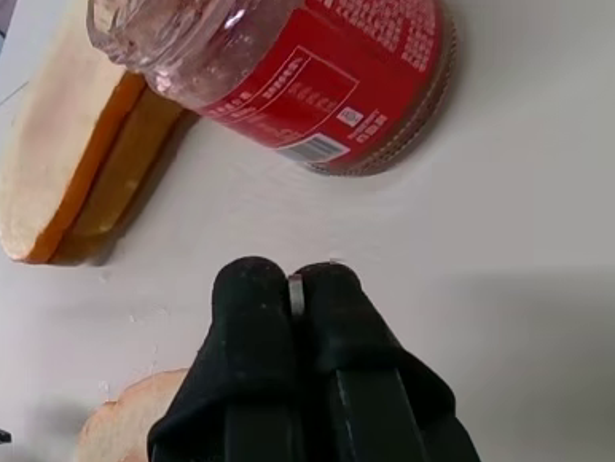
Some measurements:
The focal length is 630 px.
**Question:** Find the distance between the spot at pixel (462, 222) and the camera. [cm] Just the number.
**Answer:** 15.6

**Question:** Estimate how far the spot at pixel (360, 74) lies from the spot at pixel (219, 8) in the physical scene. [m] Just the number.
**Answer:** 0.039

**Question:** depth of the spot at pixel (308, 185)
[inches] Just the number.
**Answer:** 8.0

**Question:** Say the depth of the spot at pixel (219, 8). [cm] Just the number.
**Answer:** 13.6

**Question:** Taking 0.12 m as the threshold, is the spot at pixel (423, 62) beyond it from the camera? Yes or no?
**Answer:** Yes

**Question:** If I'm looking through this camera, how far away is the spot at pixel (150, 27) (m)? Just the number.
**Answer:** 0.138

